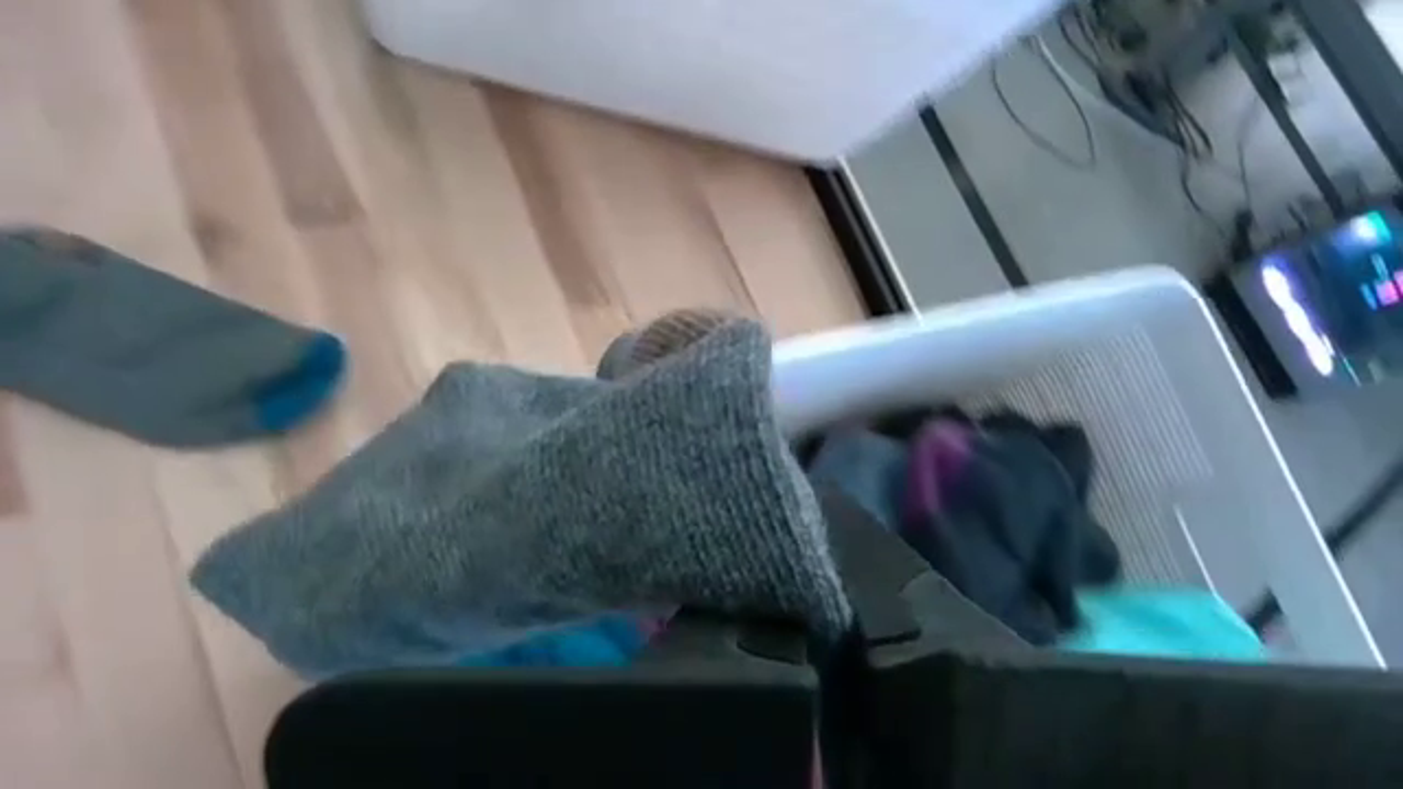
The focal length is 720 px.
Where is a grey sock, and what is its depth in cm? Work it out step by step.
Location: (139, 351)
Edges: (124, 431), (179, 281)
Span in pixels = √((179 − 124)² + (431 − 281)²) = 160 px
Actual span ≈ 7.6 cm
Depth = focal length × actual span ÷ span in pixels = 720 × 7.6 ÷ 160 = 34.2 cm
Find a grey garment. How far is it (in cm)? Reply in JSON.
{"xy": [557, 500], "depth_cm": 9.7}
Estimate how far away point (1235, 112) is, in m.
2.679
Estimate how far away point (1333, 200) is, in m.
2.447
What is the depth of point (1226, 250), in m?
2.617
